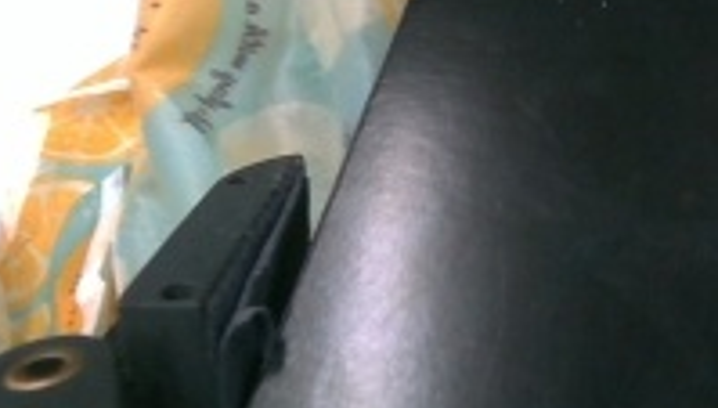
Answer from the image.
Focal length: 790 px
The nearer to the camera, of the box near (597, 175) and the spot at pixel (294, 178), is the box near (597, 175).
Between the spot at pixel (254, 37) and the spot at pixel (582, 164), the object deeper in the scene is the spot at pixel (254, 37).
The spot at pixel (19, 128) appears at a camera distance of 28.5 cm.
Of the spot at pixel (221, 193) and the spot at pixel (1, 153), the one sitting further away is the spot at pixel (1, 153).
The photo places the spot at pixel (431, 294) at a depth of 7.2 cm.
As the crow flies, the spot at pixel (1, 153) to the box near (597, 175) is 24.9 cm.
